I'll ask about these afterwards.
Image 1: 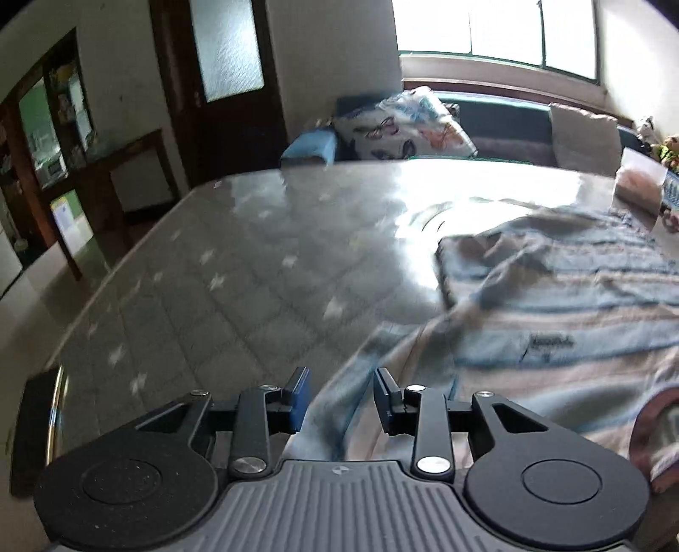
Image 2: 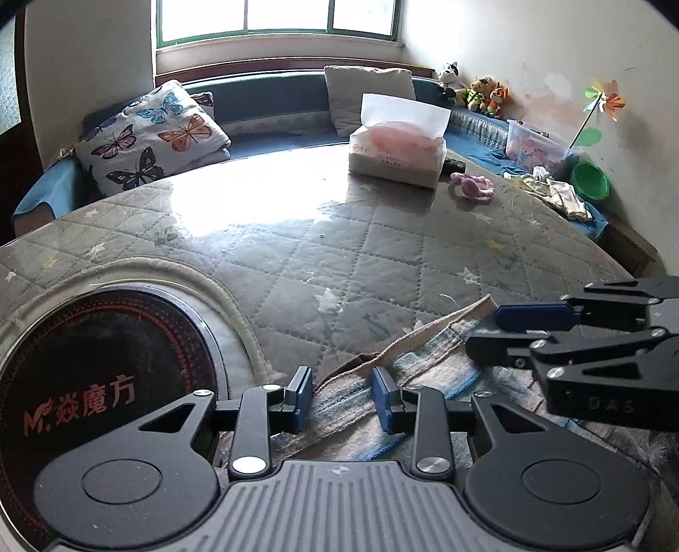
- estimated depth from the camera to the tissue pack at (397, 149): 370 mm
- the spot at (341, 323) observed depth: 219 mm
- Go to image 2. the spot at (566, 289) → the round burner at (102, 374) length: 417 mm
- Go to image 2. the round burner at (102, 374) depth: 174 mm
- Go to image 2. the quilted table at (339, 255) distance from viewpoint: 276 mm
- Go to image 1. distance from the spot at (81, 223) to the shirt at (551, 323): 4217 mm
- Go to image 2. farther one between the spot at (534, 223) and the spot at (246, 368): The spot at (534, 223)
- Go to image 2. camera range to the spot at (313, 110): 1607 mm
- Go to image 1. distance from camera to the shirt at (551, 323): 248 mm
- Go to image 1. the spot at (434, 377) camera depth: 223 mm
